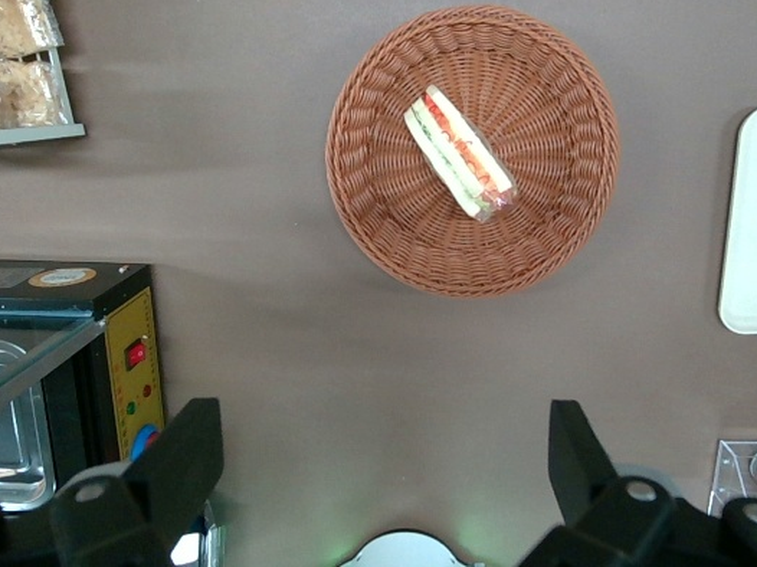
- the basket width estimate (m): 0.290
- object width the sandwich (m): 0.052
- the basket depth from viewpoint (m): 0.614
- the sandwich depth (m): 0.519
